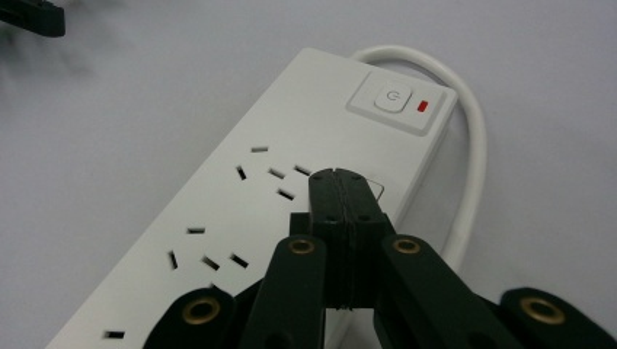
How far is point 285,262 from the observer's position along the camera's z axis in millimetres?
67

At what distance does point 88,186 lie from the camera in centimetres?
17.9

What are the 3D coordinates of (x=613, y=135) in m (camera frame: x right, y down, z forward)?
(0.144, -0.019, 0.148)

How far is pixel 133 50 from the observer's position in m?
0.244

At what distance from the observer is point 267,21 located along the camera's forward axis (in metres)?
0.238

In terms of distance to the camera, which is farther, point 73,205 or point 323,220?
point 73,205

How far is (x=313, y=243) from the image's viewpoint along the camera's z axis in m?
0.073

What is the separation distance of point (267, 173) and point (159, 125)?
101 millimetres

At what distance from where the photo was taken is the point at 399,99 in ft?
0.468

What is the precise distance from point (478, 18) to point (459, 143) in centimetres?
10.4

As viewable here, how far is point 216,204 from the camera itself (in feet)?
0.428

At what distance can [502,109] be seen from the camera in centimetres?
16.5

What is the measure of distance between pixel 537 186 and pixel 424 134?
0.059m

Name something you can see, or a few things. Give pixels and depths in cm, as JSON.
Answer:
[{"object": "power button", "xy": [392, 98], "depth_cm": 14.4}, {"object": "red indicator", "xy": [424, 106], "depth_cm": 13.9}, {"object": "power strip", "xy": [240, 211], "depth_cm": 12.7}]

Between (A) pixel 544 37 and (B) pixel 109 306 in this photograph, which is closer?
(B) pixel 109 306

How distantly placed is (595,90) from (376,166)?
132 mm

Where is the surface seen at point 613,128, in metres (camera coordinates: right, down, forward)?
(0.146, -0.022, 0.150)

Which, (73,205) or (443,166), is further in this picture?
(73,205)
